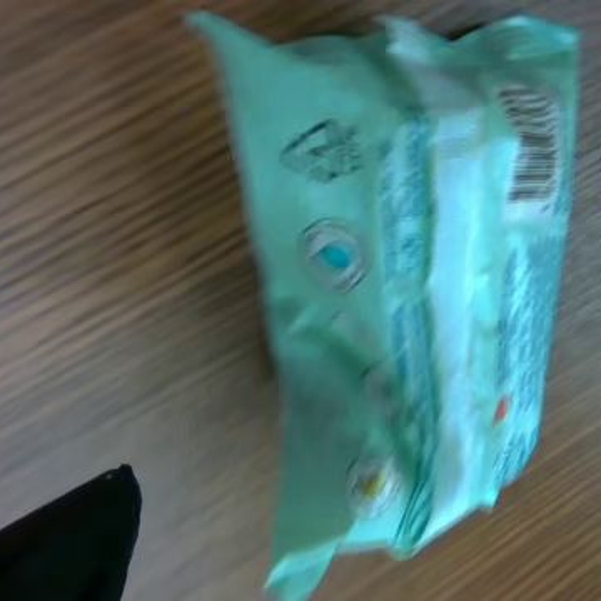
TCP to the teal packet, side/vertical/depth components? A rough figure will do. Answer: Move the gripper 0 centimetres to the right, 6 centimetres up and 2 centimetres forward.
